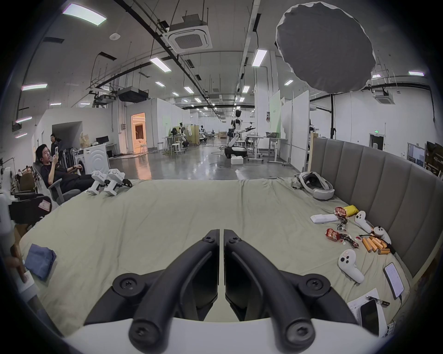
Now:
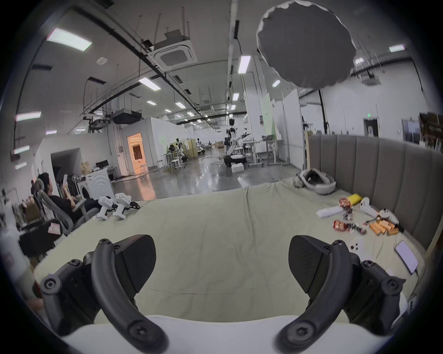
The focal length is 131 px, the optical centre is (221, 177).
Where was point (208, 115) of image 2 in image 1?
[216, 104]
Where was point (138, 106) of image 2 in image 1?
[146, 86]
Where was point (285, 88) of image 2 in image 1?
[297, 89]
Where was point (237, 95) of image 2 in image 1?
[247, 87]
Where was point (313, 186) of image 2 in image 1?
[311, 189]
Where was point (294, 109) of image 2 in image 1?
[302, 111]
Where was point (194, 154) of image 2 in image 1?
[196, 141]
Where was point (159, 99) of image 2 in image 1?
[168, 81]
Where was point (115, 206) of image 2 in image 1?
[108, 181]
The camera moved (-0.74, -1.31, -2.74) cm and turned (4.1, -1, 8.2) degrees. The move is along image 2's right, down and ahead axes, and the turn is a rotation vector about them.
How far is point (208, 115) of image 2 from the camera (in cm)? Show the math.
Same point in image 1: (216, 104)
Lens distortion: too large to triangulate
Depth ~ 699.1 cm
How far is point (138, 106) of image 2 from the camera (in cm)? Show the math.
Same point in image 1: (146, 86)
Lens distortion: too large to triangulate
Depth ~ 562.7 cm
